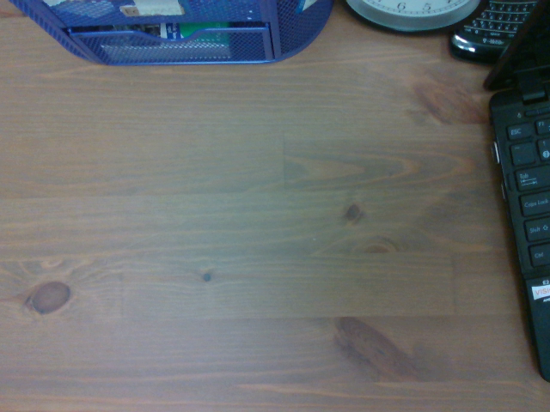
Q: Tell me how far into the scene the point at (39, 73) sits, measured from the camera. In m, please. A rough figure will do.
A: 0.32 m.
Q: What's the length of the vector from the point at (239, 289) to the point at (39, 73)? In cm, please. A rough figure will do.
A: 18 cm.
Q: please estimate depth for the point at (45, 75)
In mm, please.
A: 324 mm.
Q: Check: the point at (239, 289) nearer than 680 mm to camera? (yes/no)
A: Yes.
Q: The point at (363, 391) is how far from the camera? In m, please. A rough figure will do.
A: 0.30 m.
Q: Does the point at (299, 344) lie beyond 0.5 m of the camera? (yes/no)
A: No.
